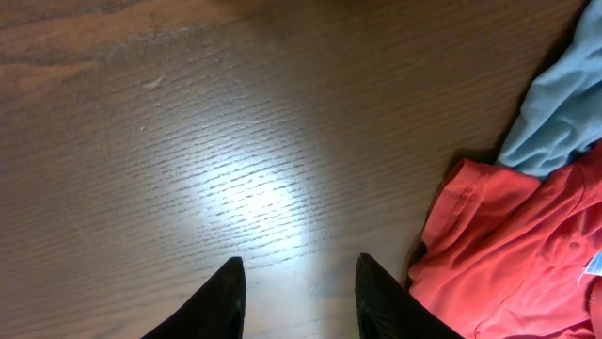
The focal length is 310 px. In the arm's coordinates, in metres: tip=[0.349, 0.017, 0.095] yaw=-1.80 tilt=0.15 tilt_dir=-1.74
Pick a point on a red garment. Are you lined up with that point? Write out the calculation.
Red garment: pixel (509, 253)
Spot straight below the gripper: (274, 154)
Gap right in the picture ~ 0.171 m
Gap up in the picture ~ -0.079 m
Picture right, in the arm's axes = (cos(yaw), sin(yaw)) = (cos(-1.80), sin(-1.80)) = (-0.227, -0.974)
Picture up, in the arm's axes = (-sin(yaw), cos(yaw)) = (0.974, -0.227)
Move = gap right * picture right + gap up * picture up = 0.171 * (-0.227, -0.974) + (-0.079) * (0.974, -0.227) = (-0.116, -0.149) m
Goal = tip + move = (0.349, 0.017) + (-0.116, -0.149) = (0.233, -0.132) m
Distance to move = sqrt((-0.116)**2 + (-0.149)**2) = 0.189 m
Lined up (within 0.02 m)? 0.189 >= 0.02, so no
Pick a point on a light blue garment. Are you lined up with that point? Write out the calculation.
Light blue garment: pixel (565, 104)
Spot straight below the gripper: (274, 154)
Gap right in the picture ~ 0.186 m
Gap up in the picture ~ 0.030 m
Picture right, in the arm's axes = (cos(yaw), sin(yaw)) = (cos(-1.80), sin(-1.80)) = (-0.227, -0.974)
Picture up, in the arm's axes = (-sin(yaw), cos(yaw)) = (0.974, -0.227)
Move = gap right * picture right + gap up * picture up = 0.186 * (-0.227, -0.974) + 0.030 * (0.974, -0.227) = (-0.013, -0.188) m
Goal = tip + move = (0.349, 0.017) + (-0.013, -0.188) = (0.336, -0.171) m
Distance to move = sqrt((-0.013)**2 + (-0.188)**2) = 0.188 m
Lined up (within 0.02 m)? 0.188 >= 0.02, so no
